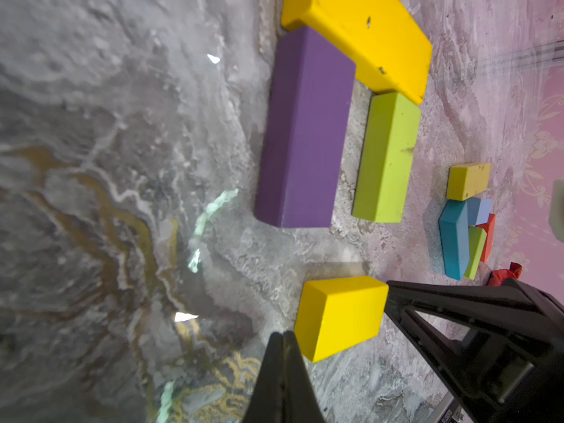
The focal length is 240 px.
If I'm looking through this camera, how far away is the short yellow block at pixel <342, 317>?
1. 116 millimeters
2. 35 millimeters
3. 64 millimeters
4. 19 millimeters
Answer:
1
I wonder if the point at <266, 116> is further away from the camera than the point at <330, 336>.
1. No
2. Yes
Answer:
1
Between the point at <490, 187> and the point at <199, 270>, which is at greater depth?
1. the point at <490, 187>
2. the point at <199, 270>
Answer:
1
